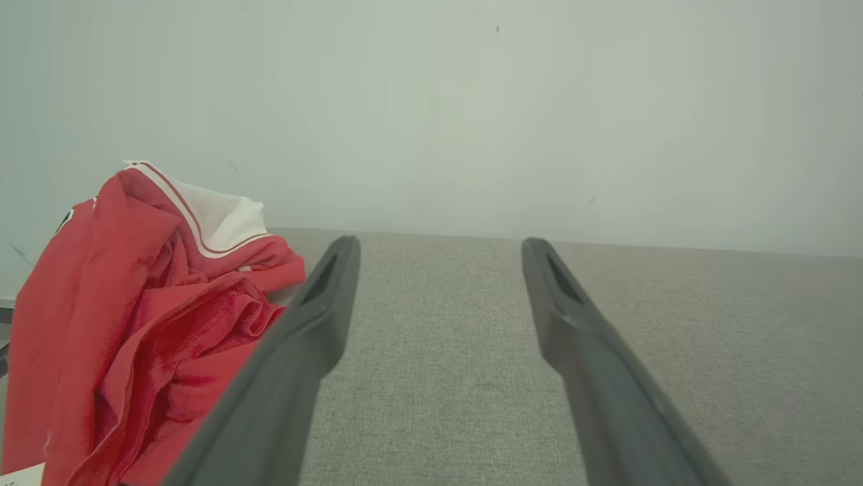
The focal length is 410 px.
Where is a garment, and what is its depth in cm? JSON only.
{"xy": [145, 313], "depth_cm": 24.8}
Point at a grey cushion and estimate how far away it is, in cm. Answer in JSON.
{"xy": [798, 346], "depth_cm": 31.3}
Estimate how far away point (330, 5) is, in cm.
55.5
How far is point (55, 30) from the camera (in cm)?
57.1
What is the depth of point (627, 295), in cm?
37.2
